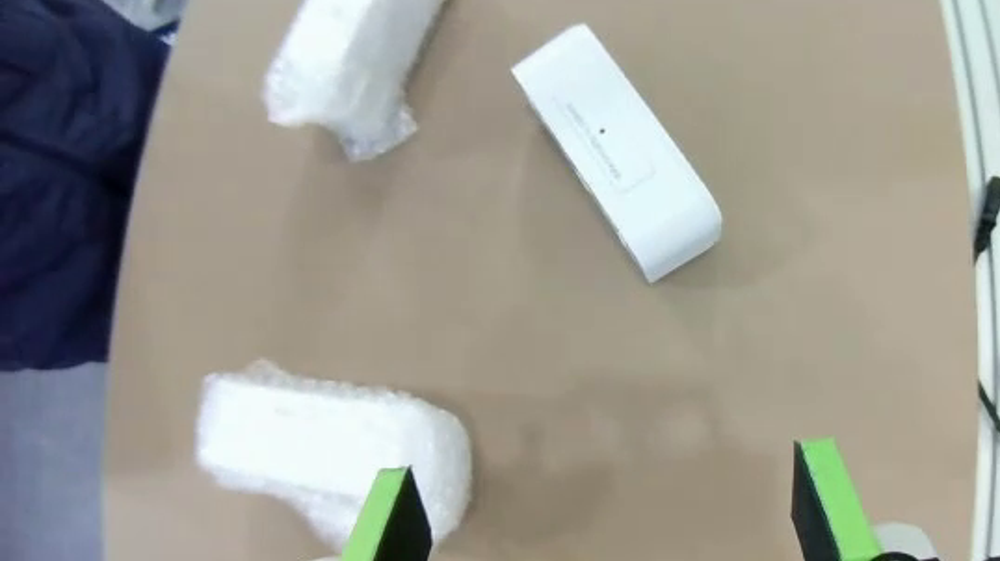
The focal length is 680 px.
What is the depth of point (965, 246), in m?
0.37
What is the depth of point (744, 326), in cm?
37.6
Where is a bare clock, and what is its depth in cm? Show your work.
Position in the image: (618, 151)
Edge pixels: (579, 177), (661, 123)
Size in pixels = √((661 - 579)² + (177 - 123)²) = 98 px
Actual size ≈ 4.9 cm
Distance = focal length × actual size / size in pixels = 680 × 4.9 / 98 = 34.0 cm
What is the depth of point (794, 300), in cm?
37.6
